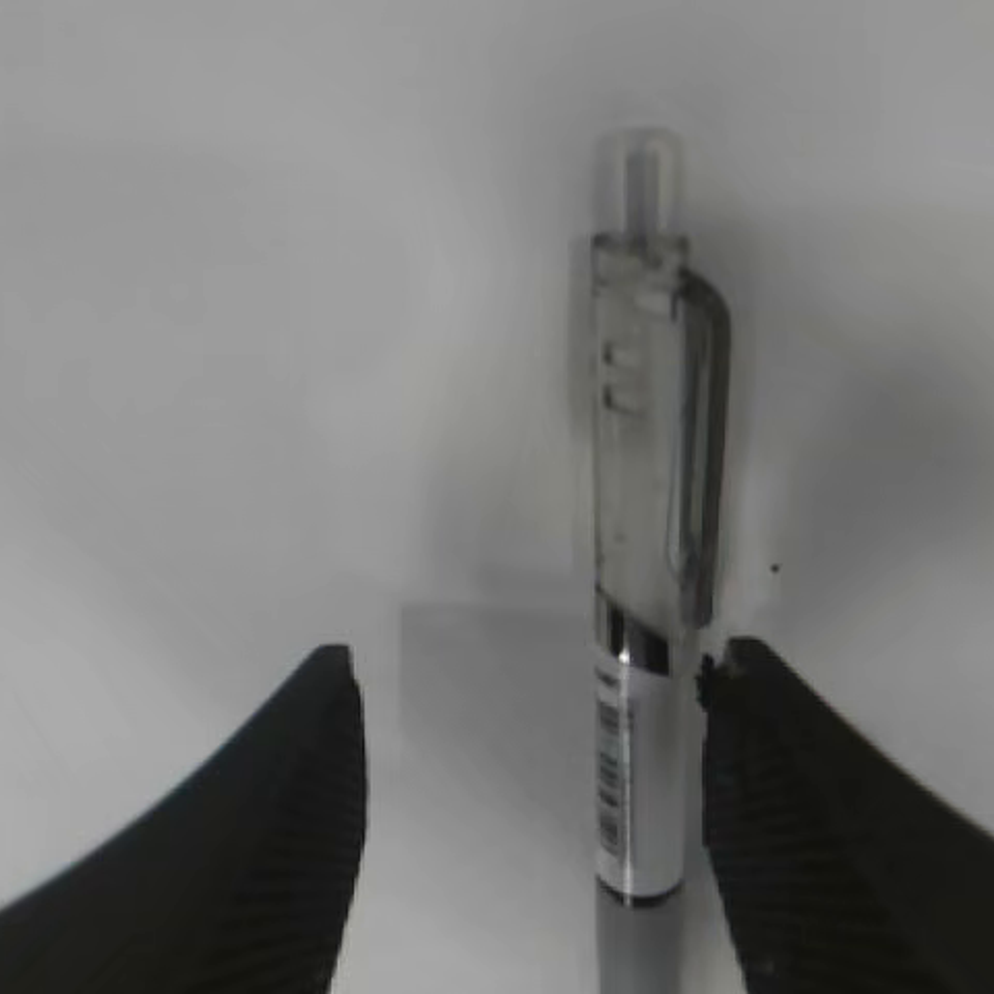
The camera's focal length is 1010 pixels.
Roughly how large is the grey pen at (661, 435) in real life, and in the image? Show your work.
True size ≈ 9.6 cm
Edges: (660, 131), (664, 905)
Size in pixels = √((664 - 660)² + (905 - 131)²) = 774 px
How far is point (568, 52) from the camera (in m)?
0.11
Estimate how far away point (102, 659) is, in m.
0.14
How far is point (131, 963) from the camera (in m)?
0.06
